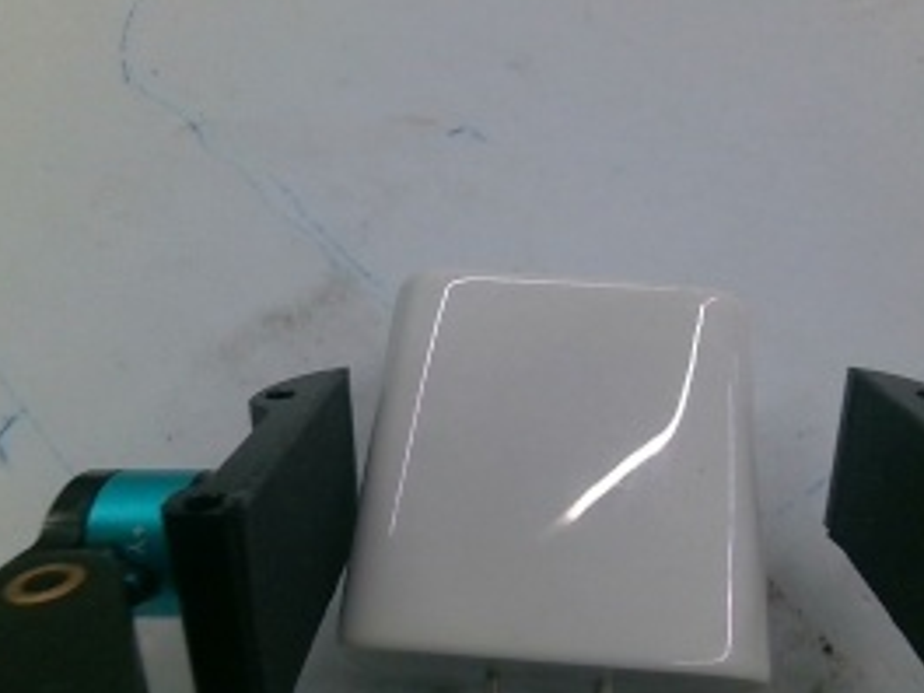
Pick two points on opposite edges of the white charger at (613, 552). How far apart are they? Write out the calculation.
Actual span ~ 4.4 cm
Edges: (354, 545), (756, 557)
Span in pixels = sqrt((756 - 354)**2 + (557 - 545)**2) = 402 px
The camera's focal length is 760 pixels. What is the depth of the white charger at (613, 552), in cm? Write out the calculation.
Depth = focal length * actual span / span in pixels = 760 * 4.4 / 402 = 8.3 cm
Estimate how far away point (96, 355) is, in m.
0.123
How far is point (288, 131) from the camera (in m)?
0.146
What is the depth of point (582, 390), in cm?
9.0
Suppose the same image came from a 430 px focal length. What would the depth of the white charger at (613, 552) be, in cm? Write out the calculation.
Depth = focal length * actual span / span in pixels = 430 * 4.4 / 402 = 4.7 cm
